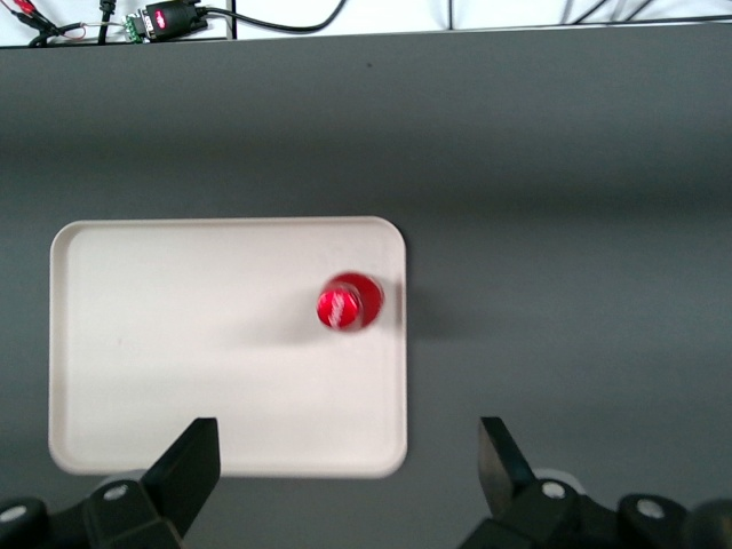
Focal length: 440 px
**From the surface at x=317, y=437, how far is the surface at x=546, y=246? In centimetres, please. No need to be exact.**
My estimate is 31 centimetres.

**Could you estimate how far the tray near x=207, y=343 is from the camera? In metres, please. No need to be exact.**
It's 0.47 metres away.

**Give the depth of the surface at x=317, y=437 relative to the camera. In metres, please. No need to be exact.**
Around 0.46 metres.

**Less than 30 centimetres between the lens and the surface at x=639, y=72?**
no

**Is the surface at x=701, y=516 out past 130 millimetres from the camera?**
yes

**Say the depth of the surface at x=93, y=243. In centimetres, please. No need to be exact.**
The camera is 47 centimetres from the surface at x=93, y=243.

